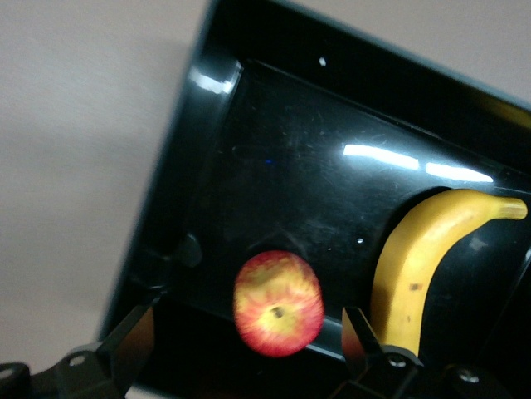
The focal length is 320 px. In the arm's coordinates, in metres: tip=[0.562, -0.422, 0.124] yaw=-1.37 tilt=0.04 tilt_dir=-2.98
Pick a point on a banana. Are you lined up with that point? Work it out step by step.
Banana: at (415, 258)
Where the gripper would land: (254, 277)
Error right in the picture: about 0.122 m
Error up in the picture: about 0.009 m
Picture right, in the arm's axes = (cos(yaw), sin(yaw)) = (cos(-1.37), sin(-1.37)) = (0.199, -0.980)
Picture up, in the arm's axes = (-sin(yaw), cos(yaw)) = (0.980, 0.199)
Move = error right * picture right + error up * picture up = 0.122 * (0.199, -0.980) + 0.009 * (0.980, 0.199) = (0.033, -0.118) m
Goal = tip + move = (0.562, -0.422) + (0.033, -0.118) = (0.595, -0.540) m
Length of the move = sqrt(0.033^2 + (-0.118)^2) = 0.123 m
Lined up (within 0.02 m)? 0.123 >= 0.02, so no
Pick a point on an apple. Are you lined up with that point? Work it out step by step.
Apple: at (278, 303)
Where the gripper would land: (254, 277)
Error right in the picture: about 0.016 m
Error up in the picture: about -0.015 m
Picture right, in the arm's axes = (cos(yaw), sin(yaw)) = (cos(-1.37), sin(-1.37)) = (0.199, -0.980)
Picture up, in the arm's axes = (-sin(yaw), cos(yaw)) = (0.980, 0.199)
Move = error right * picture right + error up * picture up = 0.016 * (0.199, -0.980) + (-0.015) * (0.980, 0.199) = (-0.012, -0.019) m
Goal = tip + move = (0.562, -0.422) + (-0.012, -0.019) = (0.550, -0.441) m
Length of the move = sqrt((-0.012)^2 + (-0.019)^2) = 0.022 m
Lined up (within 0.02 m)? 0.022 >= 0.02, so no
